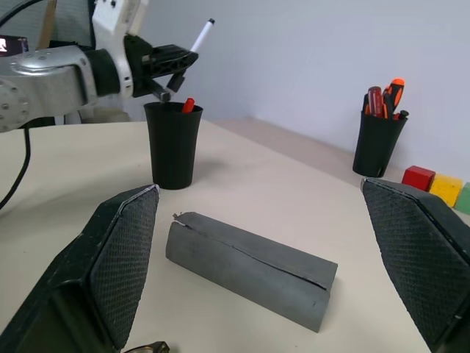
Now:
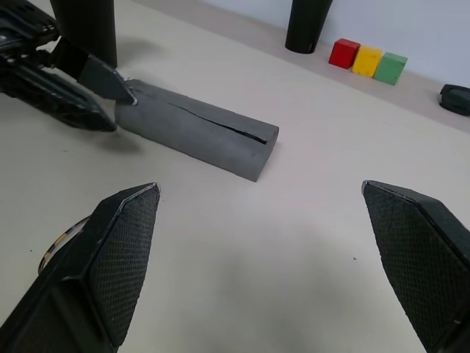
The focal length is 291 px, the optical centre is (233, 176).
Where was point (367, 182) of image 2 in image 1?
on the gripper
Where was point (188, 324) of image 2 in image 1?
out of view
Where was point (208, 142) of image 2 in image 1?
[265, 282]
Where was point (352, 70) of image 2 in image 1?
hidden
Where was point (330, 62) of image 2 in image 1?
hidden
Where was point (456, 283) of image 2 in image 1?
on the gripper
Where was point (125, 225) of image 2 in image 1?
on the gripper
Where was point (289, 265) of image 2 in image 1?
out of view
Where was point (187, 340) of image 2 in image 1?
out of view
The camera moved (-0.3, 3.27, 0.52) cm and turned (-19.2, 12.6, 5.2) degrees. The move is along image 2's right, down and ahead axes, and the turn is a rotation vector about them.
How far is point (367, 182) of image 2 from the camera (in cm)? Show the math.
Same point in image 1: it moves with the camera, so can't triangulate
Depth by eye ~ 9.7 cm
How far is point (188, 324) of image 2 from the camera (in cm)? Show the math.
Same point in image 1: out of view, so can't triangulate
Depth by eye ~ 15.4 cm
